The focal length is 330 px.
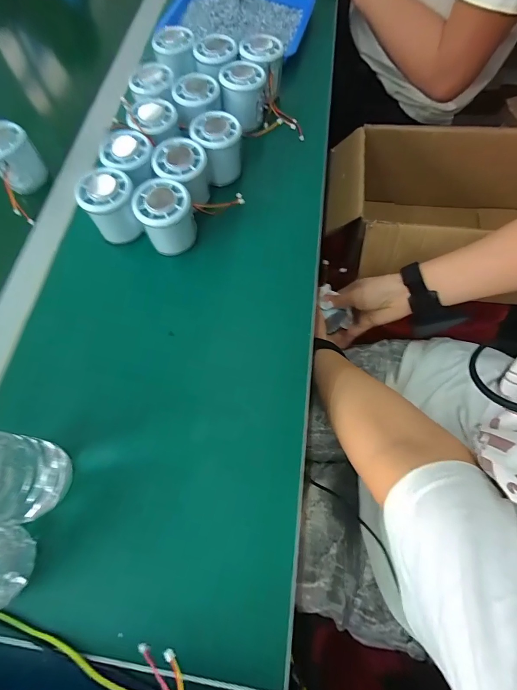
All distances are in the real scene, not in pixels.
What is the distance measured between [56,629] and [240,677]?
0.138 metres

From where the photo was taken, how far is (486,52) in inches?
18.38

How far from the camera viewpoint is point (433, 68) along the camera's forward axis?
52.1 centimetres

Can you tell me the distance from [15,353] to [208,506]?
0.769 ft

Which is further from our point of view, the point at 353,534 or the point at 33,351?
the point at 353,534

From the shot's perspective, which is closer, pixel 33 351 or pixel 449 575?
pixel 449 575

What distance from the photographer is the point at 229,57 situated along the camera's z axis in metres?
0.421

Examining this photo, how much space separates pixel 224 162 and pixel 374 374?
32.4cm

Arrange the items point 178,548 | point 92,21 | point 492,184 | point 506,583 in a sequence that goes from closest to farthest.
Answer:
point 506,583
point 178,548
point 492,184
point 92,21

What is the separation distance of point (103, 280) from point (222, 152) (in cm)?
19.6

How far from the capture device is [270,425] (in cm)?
40.6

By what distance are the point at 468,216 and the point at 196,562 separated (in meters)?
0.794

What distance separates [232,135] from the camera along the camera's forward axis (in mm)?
368

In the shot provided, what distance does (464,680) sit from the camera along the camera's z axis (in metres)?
0.164

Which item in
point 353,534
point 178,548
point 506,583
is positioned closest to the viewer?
point 506,583

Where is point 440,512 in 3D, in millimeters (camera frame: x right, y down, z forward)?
(112, 104, 215)

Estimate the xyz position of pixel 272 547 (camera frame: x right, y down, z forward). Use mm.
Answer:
(12, 187, 313)

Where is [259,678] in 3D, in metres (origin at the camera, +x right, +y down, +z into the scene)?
(0.000, 0.236, 0.242)

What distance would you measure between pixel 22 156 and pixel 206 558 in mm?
484

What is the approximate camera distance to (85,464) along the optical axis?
0.960 ft

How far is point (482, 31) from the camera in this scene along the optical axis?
0.449m

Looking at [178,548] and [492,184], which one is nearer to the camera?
[178,548]

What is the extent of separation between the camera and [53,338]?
0.332 m
